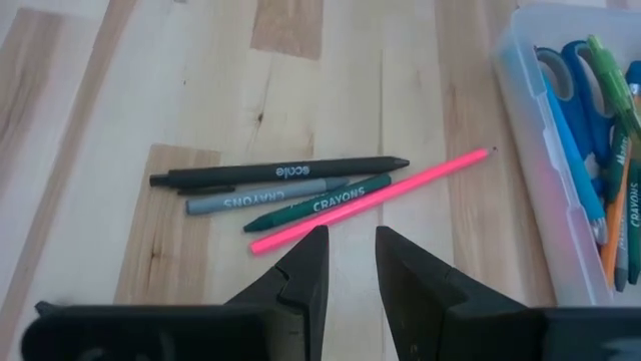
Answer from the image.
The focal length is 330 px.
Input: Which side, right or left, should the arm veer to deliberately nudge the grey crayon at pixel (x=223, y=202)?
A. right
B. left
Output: B. left
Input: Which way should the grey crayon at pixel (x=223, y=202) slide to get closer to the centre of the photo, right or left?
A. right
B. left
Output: A. right
